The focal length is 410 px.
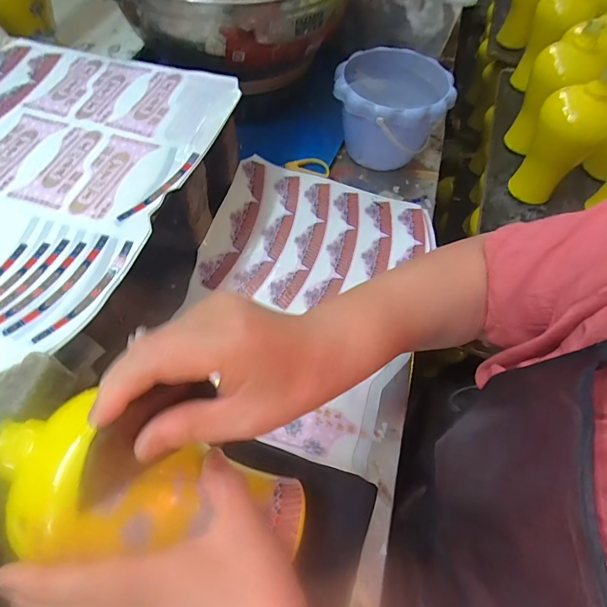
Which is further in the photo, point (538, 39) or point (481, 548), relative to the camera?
point (538, 39)

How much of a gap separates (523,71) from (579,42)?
283 mm

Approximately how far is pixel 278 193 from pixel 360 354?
0.38 metres

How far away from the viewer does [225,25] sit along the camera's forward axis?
47.9 cm

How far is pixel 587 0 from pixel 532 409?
3.126 ft

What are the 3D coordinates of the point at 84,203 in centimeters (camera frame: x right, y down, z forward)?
(-20.1, -9.2, 37.9)

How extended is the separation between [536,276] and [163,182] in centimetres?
33.1

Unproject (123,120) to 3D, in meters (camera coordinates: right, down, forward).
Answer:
(-0.192, -0.195, 0.440)

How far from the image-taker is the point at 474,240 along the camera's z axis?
36.3 centimetres

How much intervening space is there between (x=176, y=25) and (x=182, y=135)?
0.531 ft

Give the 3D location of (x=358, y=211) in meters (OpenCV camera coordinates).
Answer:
(0.076, -0.127, 0.574)

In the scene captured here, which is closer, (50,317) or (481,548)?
(481,548)

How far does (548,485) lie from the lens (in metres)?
0.21

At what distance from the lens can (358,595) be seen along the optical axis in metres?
0.34

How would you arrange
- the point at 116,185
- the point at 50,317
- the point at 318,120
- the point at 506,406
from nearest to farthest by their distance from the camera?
1. the point at 506,406
2. the point at 50,317
3. the point at 116,185
4. the point at 318,120

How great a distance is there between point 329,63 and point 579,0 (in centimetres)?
57.6

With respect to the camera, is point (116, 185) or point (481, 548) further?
point (116, 185)

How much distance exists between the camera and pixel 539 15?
0.85 meters

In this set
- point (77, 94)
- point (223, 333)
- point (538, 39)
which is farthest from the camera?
point (538, 39)

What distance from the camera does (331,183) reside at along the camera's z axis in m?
0.59

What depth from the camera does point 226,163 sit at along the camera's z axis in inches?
20.09

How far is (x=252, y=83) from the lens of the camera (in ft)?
1.92

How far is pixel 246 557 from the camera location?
0.23m
